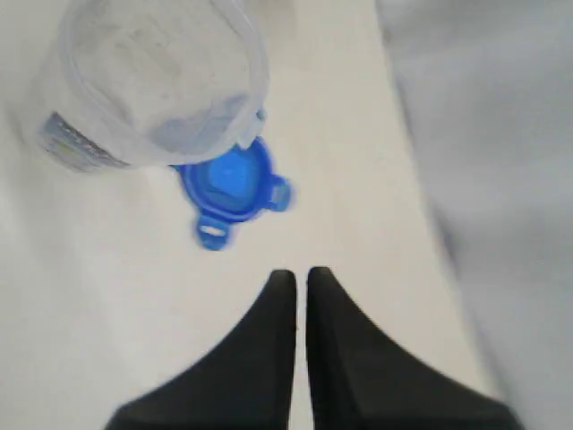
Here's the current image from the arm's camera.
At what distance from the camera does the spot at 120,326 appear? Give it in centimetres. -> about 31.2 cm
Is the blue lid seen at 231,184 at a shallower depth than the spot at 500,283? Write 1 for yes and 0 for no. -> 1
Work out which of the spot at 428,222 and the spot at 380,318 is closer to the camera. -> the spot at 380,318
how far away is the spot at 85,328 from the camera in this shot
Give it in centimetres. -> about 29.8 cm
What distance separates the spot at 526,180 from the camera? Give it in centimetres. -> about 45.7 cm
